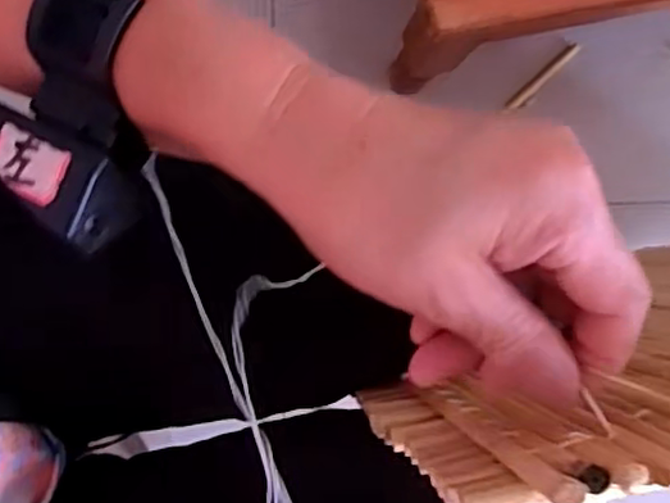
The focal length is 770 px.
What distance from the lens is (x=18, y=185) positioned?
24.7cm

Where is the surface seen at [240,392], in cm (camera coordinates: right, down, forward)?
(-3.8, 5.3, 29.9)

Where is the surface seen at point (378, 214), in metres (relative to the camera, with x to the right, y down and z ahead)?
(0.011, -0.011, 0.211)

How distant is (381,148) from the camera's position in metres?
0.21

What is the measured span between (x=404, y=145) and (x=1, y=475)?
0.26m

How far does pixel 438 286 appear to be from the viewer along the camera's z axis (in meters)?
0.22

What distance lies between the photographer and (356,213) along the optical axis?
8.34 inches

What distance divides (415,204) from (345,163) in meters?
0.02

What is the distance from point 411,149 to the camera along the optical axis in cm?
20.9

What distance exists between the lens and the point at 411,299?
0.731ft

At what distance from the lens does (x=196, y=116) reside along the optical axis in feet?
0.73

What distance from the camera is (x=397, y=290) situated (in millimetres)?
223

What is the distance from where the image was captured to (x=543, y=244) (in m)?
0.21

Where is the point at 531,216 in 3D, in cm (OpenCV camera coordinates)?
(5.0, -1.0, 20.8)

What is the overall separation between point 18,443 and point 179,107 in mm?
217
